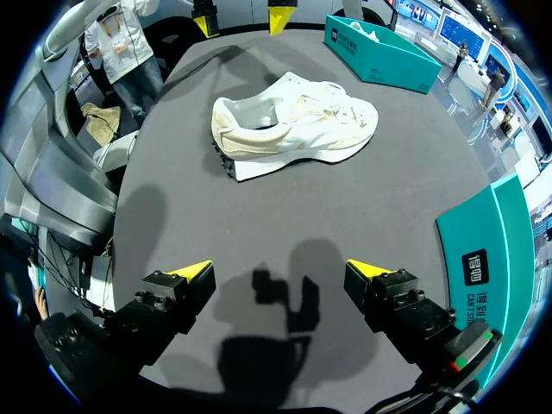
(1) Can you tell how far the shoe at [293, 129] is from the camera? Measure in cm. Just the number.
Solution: 22.3
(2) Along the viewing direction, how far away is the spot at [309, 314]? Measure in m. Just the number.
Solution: 0.203
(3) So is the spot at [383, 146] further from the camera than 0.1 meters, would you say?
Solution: Yep
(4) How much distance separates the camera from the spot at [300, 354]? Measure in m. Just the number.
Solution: 0.177
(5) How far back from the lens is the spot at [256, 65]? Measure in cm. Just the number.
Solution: 44.3
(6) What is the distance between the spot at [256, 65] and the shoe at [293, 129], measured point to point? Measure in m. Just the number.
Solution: 0.394
